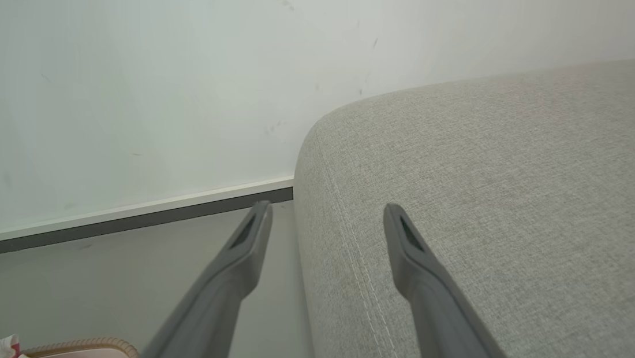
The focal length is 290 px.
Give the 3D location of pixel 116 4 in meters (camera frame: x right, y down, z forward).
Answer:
(-0.313, -0.272, 0.450)

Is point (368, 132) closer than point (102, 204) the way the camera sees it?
Yes

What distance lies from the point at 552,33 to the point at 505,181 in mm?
623

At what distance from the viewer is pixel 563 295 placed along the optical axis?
12.1 centimetres

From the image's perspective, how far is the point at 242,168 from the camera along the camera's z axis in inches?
25.86

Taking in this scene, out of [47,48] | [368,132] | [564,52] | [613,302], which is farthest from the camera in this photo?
[564,52]

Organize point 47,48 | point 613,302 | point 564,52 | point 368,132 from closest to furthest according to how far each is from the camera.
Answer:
1. point 613,302
2. point 368,132
3. point 47,48
4. point 564,52

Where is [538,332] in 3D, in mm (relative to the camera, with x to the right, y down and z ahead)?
(99, 69, 114)

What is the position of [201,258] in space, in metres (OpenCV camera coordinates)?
(-0.253, 0.171, 0.608)

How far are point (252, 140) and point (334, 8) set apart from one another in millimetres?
300

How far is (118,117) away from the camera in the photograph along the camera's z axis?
0.55 meters

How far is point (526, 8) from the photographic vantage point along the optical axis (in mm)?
537

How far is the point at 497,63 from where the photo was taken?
59.7cm

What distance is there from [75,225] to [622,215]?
90.4cm

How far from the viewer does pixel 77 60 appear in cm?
48.3

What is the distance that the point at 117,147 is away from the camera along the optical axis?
0.58 m

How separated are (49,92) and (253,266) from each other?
2.104 feet

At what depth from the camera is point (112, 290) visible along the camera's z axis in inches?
22.14

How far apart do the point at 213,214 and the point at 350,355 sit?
62.4cm

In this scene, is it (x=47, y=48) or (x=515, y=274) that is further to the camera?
(x=47, y=48)

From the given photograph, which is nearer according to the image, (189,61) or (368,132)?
(368,132)

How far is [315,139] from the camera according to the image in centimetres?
33.3

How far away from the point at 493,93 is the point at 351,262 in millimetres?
234
